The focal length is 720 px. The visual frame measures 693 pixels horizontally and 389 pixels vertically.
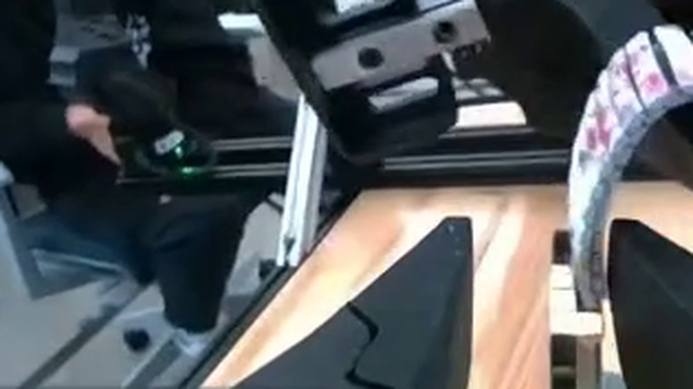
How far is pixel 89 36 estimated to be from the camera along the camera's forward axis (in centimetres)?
69.9

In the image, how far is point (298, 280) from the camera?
53.9 centimetres

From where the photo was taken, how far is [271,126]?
1412 millimetres

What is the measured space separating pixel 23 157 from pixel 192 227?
31.3cm

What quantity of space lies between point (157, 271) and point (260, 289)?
0.889m

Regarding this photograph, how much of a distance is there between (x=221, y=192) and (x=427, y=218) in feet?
0.817

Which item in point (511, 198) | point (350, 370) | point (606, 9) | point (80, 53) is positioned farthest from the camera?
point (80, 53)

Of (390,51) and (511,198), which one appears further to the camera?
(511,198)

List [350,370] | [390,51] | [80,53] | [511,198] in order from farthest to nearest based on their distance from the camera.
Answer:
[80,53] → [511,198] → [390,51] → [350,370]

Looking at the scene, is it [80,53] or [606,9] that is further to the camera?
[80,53]

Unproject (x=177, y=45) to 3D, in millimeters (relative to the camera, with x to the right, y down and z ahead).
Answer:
(-314, -286, 1410)

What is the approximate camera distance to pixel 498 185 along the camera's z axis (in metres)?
0.570

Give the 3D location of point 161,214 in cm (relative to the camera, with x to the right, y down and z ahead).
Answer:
(-31.7, 3.1, 134.7)

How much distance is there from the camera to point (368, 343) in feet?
0.225

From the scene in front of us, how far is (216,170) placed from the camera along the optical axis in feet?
2.414

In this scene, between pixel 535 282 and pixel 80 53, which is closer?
pixel 535 282

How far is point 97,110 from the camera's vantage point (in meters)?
0.727

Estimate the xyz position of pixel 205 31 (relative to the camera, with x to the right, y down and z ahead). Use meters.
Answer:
(-0.265, -0.316, 1.421)

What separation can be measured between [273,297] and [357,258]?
6.5cm

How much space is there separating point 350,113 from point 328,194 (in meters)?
0.417

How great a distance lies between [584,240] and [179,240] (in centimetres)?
126.4

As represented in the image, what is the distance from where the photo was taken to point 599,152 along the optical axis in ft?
0.316

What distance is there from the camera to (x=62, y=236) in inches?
59.94
